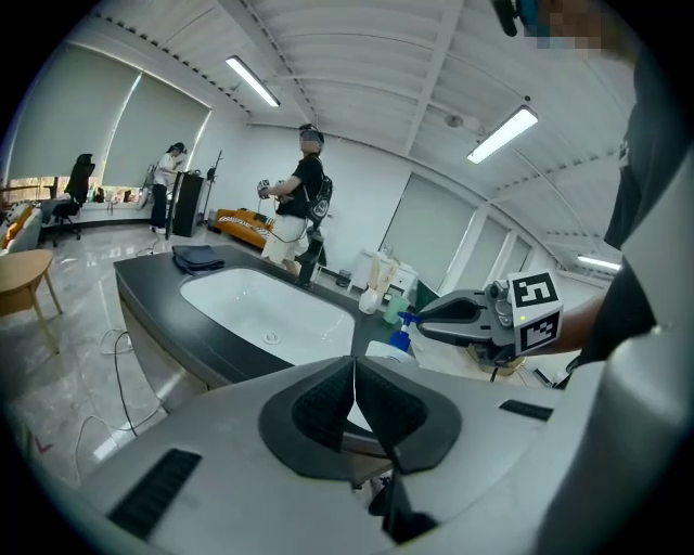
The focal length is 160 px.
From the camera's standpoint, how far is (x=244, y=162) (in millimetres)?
3005

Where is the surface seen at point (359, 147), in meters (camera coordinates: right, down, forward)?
(0.203, -2.620, 2.807)

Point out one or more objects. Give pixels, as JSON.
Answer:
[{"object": "bottle", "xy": [401, 338]}]

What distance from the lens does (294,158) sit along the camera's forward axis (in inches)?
116.56

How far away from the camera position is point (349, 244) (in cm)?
325.0

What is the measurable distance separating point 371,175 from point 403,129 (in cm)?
104.0

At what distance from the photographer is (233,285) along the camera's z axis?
46.2 centimetres

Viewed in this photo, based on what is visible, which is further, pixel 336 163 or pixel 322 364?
pixel 336 163

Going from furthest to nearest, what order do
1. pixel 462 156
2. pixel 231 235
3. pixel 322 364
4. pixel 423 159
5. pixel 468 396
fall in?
1. pixel 231 235
2. pixel 423 159
3. pixel 462 156
4. pixel 322 364
5. pixel 468 396

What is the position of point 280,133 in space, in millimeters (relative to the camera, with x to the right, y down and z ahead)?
(-1559, -3246, 2834)

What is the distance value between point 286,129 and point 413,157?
2.838m

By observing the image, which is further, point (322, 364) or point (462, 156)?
point (462, 156)

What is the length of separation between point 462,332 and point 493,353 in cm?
6.0

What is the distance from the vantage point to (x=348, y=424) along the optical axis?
0.597ft

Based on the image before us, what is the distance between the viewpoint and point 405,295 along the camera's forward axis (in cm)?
282.8

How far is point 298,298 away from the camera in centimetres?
53.3

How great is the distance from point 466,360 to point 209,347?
2.925 m

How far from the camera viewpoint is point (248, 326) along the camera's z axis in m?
0.456
